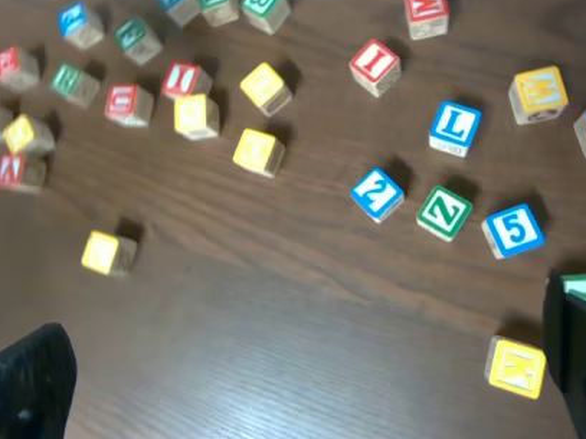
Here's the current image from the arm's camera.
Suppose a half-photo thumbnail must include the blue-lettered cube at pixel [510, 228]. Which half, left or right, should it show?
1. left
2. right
2
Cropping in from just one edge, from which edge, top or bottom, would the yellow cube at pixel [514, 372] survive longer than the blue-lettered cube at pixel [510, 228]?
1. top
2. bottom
1
